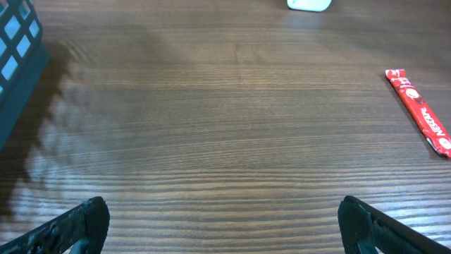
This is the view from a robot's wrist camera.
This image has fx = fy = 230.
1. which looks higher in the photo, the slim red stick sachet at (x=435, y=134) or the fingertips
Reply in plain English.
The slim red stick sachet at (x=435, y=134) is higher in the photo.
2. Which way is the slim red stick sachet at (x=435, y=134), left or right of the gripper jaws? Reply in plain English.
Right for the slim red stick sachet.
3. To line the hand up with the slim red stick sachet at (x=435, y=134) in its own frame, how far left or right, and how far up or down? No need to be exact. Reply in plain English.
Go 11 inches right and 3 inches down.
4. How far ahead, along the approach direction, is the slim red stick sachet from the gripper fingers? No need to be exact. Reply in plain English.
Approx. 8 inches.
